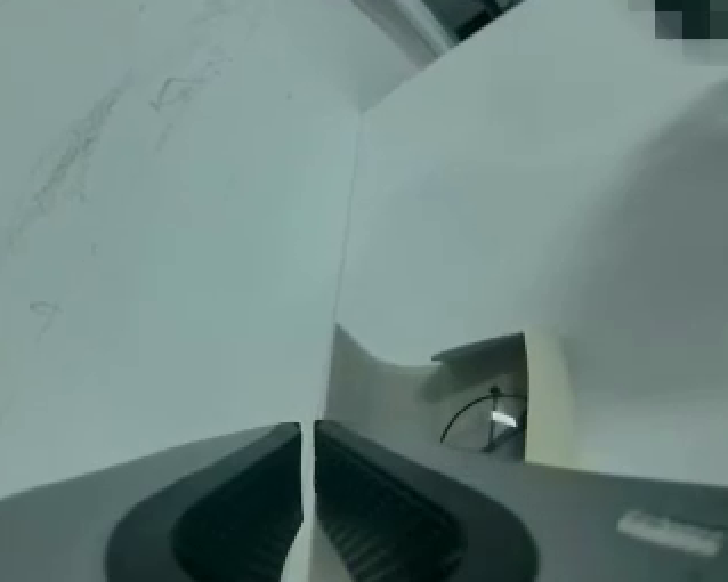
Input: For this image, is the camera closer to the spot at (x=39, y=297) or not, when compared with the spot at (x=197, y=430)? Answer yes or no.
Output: yes
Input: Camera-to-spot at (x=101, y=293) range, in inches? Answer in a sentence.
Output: Measured from the camera, the spot at (x=101, y=293) is 5.4 inches away.
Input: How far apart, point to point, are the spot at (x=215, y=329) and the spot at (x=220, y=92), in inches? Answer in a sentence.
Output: The direct distance between the spot at (x=215, y=329) and the spot at (x=220, y=92) works out to 7.4 inches.
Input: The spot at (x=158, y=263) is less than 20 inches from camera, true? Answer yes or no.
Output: yes
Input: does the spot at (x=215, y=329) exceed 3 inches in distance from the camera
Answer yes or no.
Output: yes
